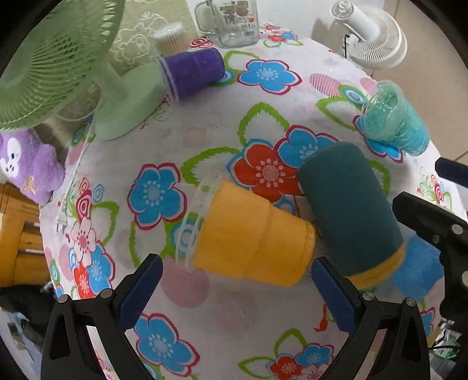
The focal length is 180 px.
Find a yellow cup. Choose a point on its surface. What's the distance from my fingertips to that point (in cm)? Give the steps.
Where the fingertips would meet: pixel (235, 250), depth ≈ 13.1 cm
Yellow cup: pixel (246, 238), depth ≈ 10.2 cm
Ahead = object depth − fingertip depth = 10.2 − 13.1 = -2.9 cm
Right of the fingertips ≈ 0.6 cm
Down from the fingertips ≈ -1.5 cm
Total distance = √(ahead² + right² + down²) = √((-2.9)² + 0.6² + (-1.5)²) = 3.3 cm
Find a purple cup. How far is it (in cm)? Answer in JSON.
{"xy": [189, 72], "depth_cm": 16.2}
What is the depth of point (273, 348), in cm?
13.2
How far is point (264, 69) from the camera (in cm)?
20.8
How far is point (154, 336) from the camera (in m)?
0.149
